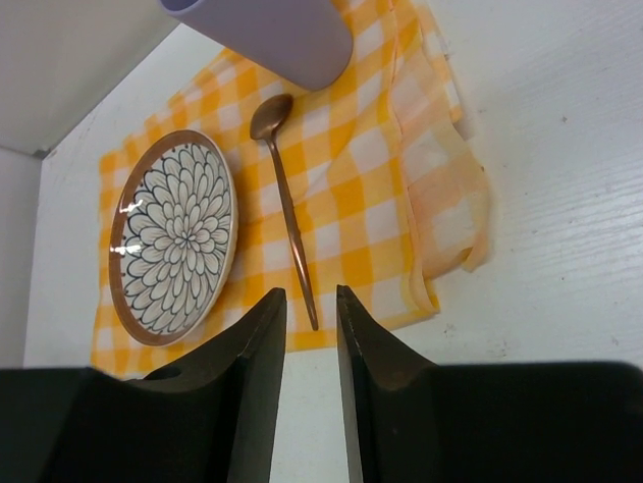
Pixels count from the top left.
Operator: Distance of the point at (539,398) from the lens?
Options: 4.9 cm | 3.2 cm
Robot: 3.2 cm
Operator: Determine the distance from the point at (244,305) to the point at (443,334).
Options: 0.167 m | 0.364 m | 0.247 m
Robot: 0.167 m
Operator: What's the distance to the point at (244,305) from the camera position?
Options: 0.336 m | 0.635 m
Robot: 0.336 m
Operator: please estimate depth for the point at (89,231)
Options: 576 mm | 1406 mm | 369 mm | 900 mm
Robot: 576 mm
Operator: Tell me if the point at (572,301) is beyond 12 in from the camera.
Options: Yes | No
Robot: No
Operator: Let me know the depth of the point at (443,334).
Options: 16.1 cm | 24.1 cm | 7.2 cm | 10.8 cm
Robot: 24.1 cm
